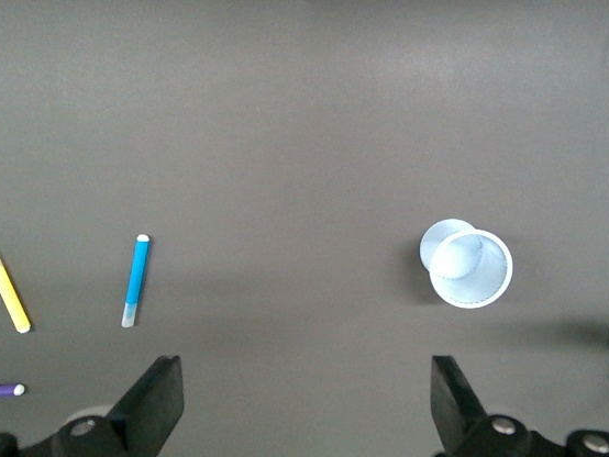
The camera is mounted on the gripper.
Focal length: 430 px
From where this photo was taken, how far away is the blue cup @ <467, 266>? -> About 54.0 centimeters.
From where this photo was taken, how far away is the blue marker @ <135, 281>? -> About 58.6 centimeters.
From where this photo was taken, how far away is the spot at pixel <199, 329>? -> About 60.2 centimeters.
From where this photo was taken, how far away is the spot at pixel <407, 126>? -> About 52.6 centimeters.
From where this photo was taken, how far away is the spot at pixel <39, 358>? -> About 63.1 centimeters.
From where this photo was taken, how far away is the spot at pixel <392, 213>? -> About 54.9 centimeters.
